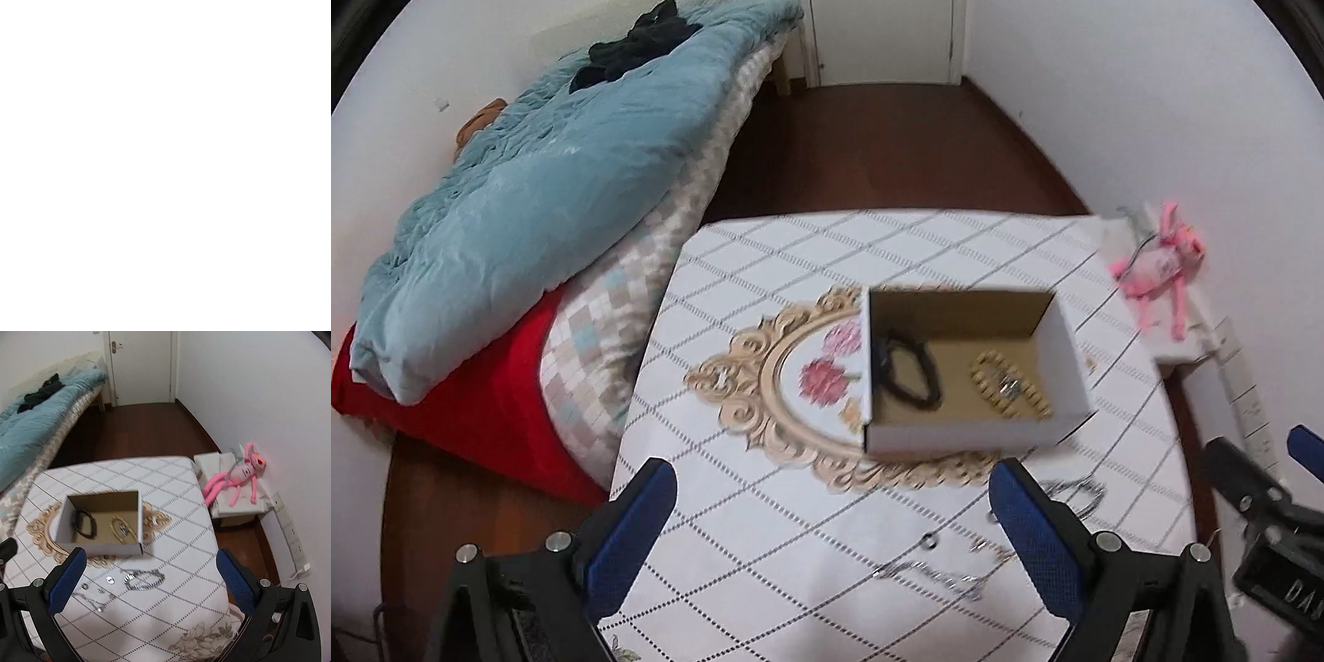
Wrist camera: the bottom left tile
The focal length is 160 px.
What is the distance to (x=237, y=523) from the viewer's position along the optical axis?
30.31 inches

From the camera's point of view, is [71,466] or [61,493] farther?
[71,466]

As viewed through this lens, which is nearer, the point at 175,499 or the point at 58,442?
the point at 175,499

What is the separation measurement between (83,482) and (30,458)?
31.9 centimetres

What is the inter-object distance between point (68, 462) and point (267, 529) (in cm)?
154.3

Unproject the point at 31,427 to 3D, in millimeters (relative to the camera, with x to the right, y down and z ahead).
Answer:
(-563, -312, 444)

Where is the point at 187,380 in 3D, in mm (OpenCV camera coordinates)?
(295, -1382, 1479)

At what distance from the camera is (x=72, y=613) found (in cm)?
21.0

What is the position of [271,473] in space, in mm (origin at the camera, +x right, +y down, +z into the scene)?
(546, -121, 672)

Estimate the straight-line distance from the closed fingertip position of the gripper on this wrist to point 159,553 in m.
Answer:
0.20

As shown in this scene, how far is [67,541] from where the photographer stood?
0.29m

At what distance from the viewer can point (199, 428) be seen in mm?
1505

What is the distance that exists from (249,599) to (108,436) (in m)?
1.62

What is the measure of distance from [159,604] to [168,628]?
54mm

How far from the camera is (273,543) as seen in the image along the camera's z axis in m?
0.67

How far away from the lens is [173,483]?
0.44 meters

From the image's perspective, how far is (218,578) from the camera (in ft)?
0.94

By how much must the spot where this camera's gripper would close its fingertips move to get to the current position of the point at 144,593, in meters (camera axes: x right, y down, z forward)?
(-0.026, 0.144, 0.135)

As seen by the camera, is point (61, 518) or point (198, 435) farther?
point (198, 435)

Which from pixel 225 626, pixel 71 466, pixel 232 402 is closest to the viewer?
pixel 225 626

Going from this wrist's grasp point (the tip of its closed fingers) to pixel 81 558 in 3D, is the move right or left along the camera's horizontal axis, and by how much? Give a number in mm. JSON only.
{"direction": "left", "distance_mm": 45}

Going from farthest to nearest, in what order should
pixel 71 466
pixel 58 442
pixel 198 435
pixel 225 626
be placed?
pixel 198 435, pixel 58 442, pixel 71 466, pixel 225 626

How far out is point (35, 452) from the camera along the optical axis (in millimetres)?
474

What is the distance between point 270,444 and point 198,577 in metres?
0.72

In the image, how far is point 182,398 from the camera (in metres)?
1.81

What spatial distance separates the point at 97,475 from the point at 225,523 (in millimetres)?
635

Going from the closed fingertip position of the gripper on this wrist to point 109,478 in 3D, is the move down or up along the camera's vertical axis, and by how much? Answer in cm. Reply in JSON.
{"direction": "up", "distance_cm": 9.5}
